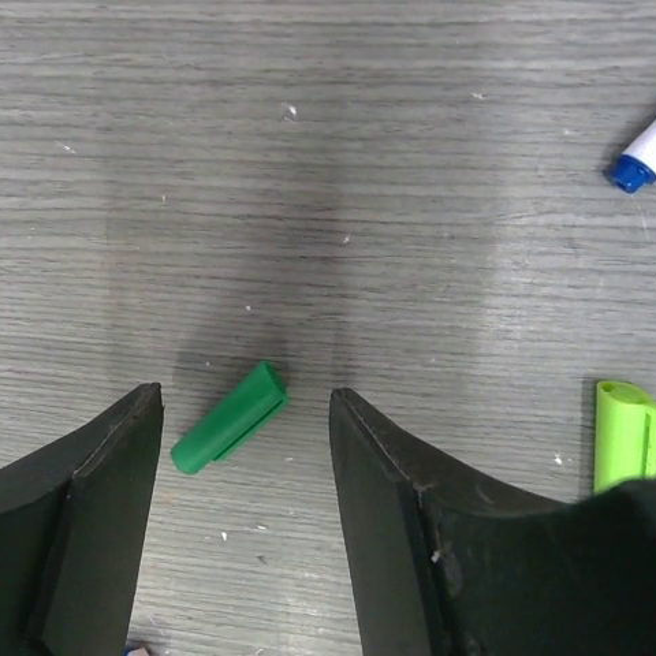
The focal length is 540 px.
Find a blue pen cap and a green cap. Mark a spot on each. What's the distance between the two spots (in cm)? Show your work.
Blue pen cap: pixel (629, 174), depth ≈ 12.3 cm
Green cap: pixel (257, 399), depth ≈ 15.0 cm
Offset in the image plane ≈ 10.2 cm
Depth offset = 15.0 - 12.3 = 2.7 cm
Straight-line distance = √(offset in the image plane² + depth offset²) = √(10.2² + 2.7²) = 10.6 cm
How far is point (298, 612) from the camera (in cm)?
18.2
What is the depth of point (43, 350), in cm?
16.5
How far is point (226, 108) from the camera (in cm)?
13.7
